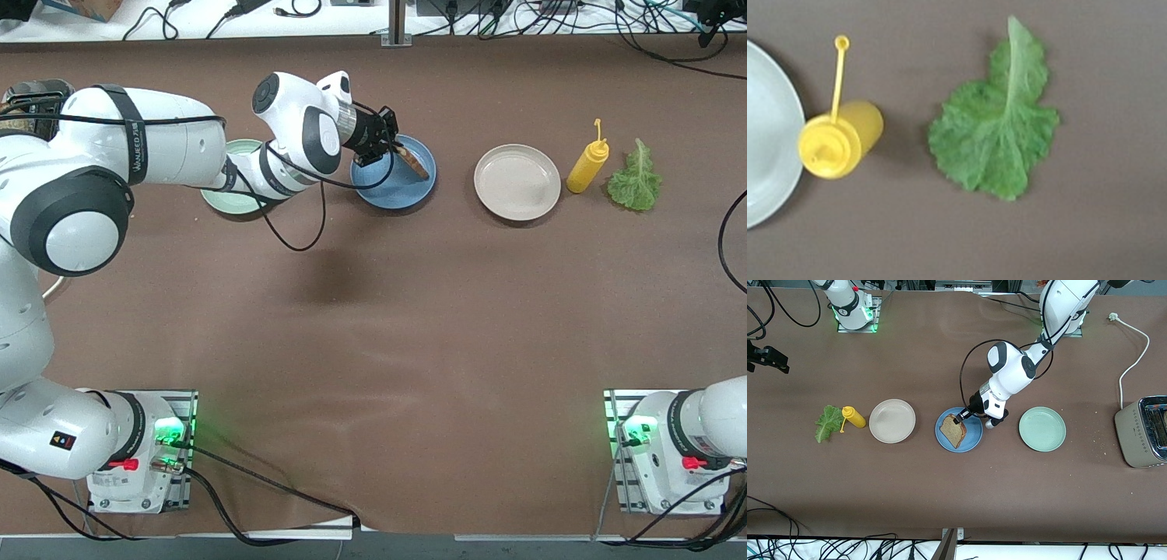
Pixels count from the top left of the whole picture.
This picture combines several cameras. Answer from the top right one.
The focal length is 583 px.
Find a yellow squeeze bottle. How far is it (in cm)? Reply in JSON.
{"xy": [839, 140], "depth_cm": 41.7}
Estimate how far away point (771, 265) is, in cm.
59.3
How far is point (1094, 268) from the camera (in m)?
0.60
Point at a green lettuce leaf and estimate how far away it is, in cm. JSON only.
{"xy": [996, 120], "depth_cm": 54.5}
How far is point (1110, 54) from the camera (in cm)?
55.8
